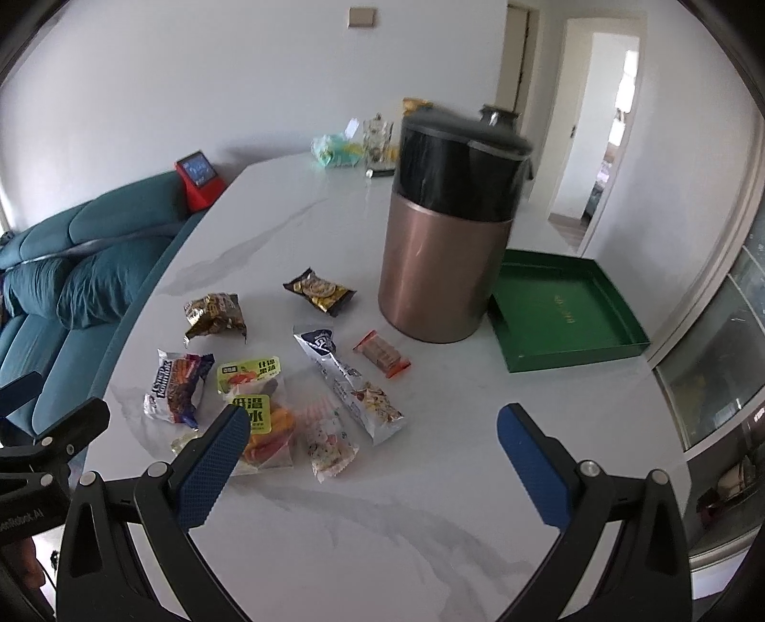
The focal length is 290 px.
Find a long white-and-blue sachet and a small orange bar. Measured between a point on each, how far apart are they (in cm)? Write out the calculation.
Long white-and-blue sachet: at (349, 383), depth ≈ 28.5 cm
Small orange bar: at (381, 355), depth ≈ 32.2 cm
Gap across the image ≈ 4.0 cm
Depth gap = 32.2 − 28.5 = 3.7 cm
Distance = √(gap across the image² + depth gap²) = √(4.0² + 3.7²) = 5.4 cm
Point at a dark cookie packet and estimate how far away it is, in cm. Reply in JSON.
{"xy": [319, 291], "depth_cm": 36.5}
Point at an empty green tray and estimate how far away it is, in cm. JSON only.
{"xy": [564, 311], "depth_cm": 40.3}
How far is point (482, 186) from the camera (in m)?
0.215
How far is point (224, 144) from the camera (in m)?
0.864
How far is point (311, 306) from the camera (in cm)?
38.6
